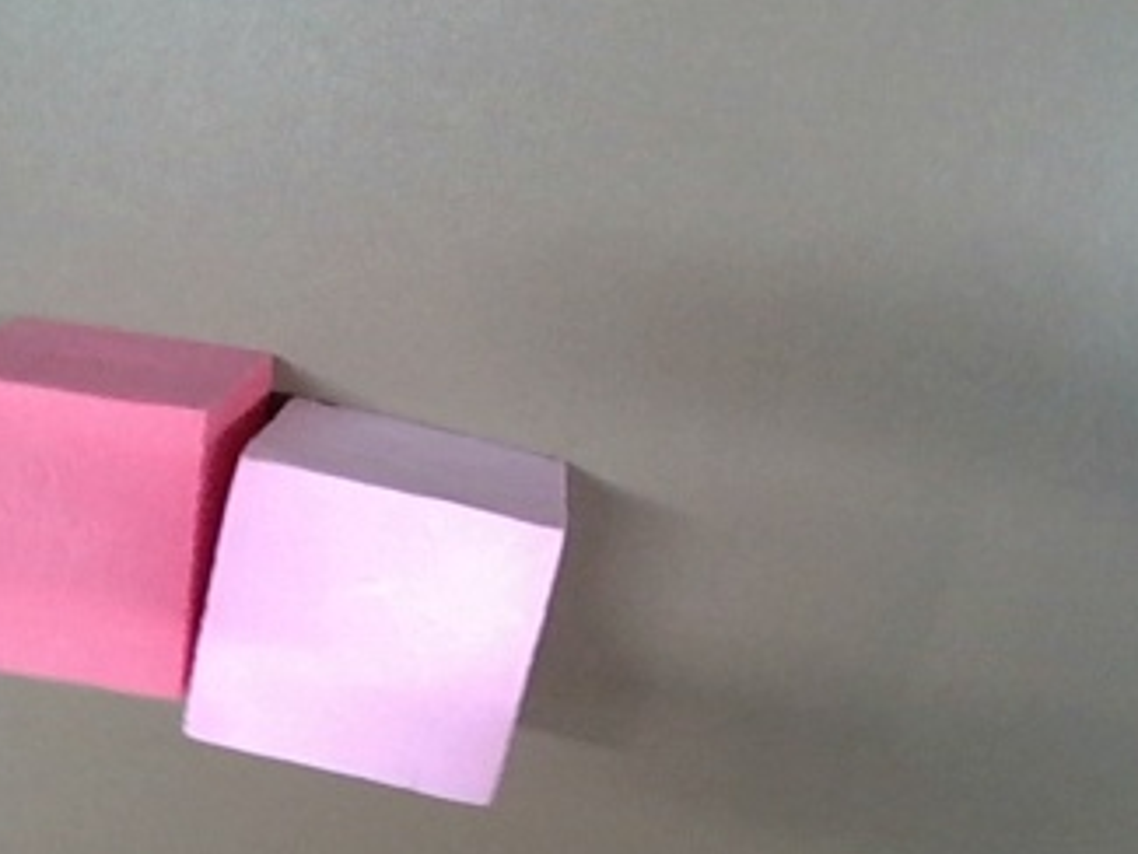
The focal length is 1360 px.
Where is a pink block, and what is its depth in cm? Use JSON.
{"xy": [64, 449], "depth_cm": 25.7}
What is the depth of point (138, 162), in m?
0.30
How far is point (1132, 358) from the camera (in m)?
0.30
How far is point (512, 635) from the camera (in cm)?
26.2
